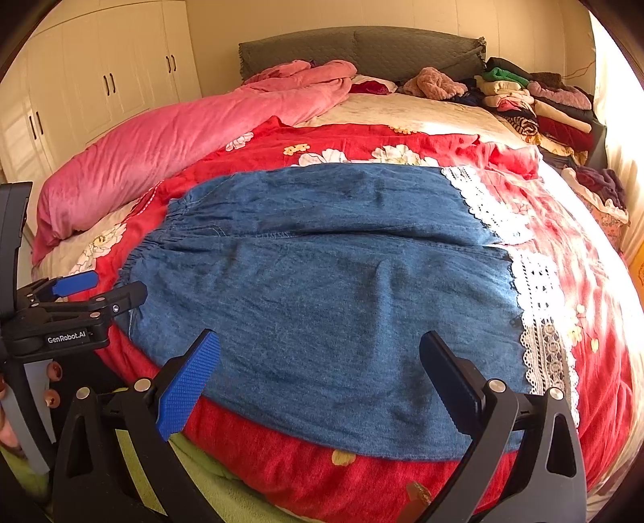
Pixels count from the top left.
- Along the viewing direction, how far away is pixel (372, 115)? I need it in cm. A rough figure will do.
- 79 cm
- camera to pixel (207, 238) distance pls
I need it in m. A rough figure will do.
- 0.27 m
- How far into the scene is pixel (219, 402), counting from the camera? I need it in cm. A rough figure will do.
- 16 cm
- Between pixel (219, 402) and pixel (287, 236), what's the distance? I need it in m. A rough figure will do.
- 0.18 m
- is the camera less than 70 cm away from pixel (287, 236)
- yes
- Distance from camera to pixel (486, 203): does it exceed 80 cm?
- no
